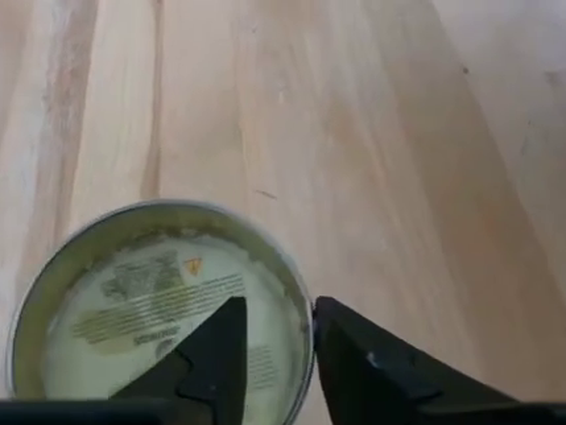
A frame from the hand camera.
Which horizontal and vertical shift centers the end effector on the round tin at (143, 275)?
Translate 3.9 centimeters left and 0.1 centimeters up.
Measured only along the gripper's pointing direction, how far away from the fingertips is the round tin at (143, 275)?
Something like 2.1 centimeters.
